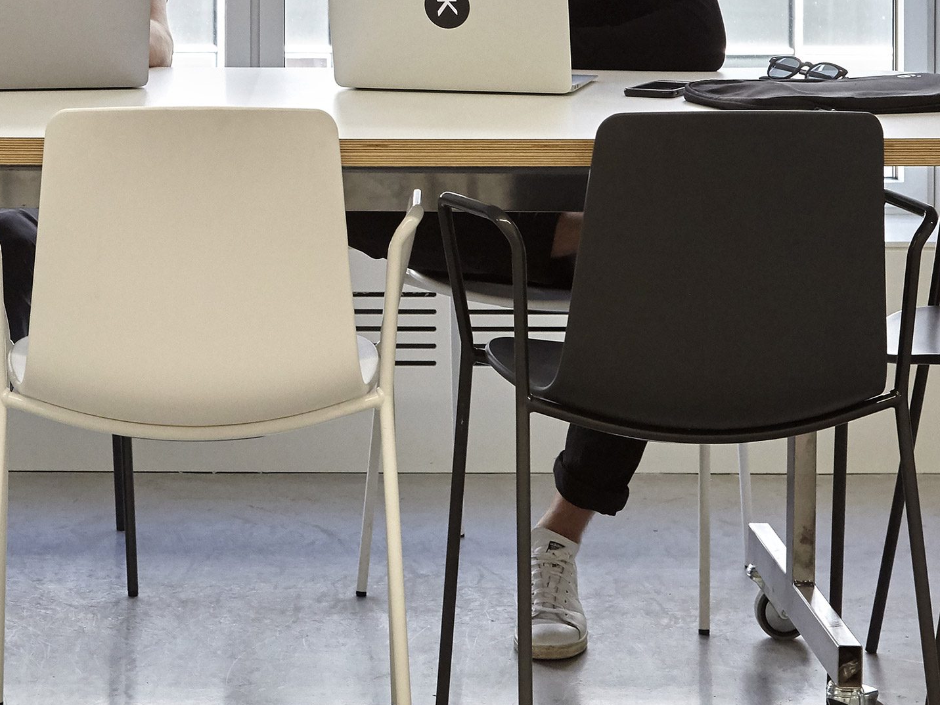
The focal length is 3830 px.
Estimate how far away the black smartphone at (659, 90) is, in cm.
463.2
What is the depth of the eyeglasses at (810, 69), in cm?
464.0
